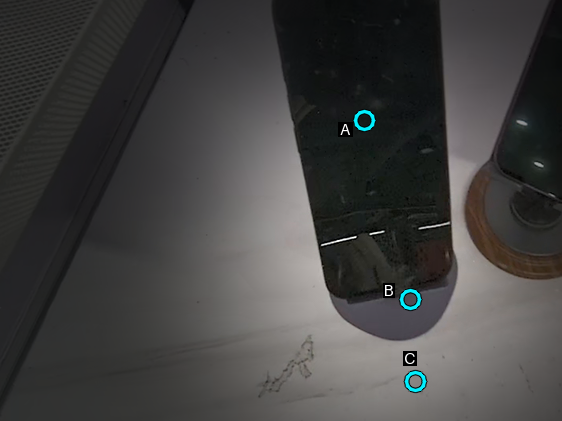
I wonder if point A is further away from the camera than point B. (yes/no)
no
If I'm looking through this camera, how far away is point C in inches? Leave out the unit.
12.4
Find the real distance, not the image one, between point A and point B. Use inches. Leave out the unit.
5.2
